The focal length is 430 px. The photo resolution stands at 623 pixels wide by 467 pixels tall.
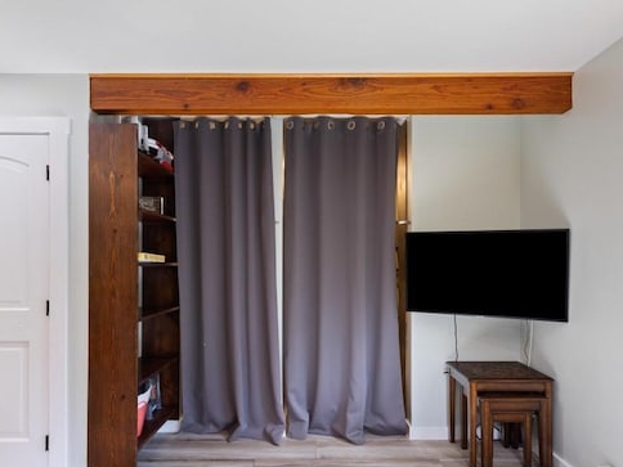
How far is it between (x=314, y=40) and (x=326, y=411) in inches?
93.8

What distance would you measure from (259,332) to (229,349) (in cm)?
24

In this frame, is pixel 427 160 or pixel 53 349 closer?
pixel 53 349

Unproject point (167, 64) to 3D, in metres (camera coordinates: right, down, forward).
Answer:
(-0.77, -0.91, 2.37)

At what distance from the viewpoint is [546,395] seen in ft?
8.10

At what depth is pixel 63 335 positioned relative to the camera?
2382 mm

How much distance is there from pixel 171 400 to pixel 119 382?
0.89 metres

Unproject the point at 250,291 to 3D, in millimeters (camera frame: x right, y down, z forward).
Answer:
(-436, 418, 3033)

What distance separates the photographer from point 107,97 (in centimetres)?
249

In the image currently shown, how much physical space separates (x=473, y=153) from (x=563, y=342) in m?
1.38

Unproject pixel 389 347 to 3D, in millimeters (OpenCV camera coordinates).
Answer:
(557, 821, 3001)

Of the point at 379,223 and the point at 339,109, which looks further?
the point at 379,223

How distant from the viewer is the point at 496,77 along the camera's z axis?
2.48 metres

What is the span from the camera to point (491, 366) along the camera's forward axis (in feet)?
9.27

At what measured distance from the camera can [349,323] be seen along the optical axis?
301 cm

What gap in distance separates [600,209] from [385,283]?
53.3 inches

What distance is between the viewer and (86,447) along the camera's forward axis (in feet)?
7.75

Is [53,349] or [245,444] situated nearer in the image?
[53,349]

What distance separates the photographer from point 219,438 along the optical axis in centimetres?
299

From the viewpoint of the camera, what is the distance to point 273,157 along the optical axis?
3.15 m

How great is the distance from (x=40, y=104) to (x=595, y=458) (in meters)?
3.62
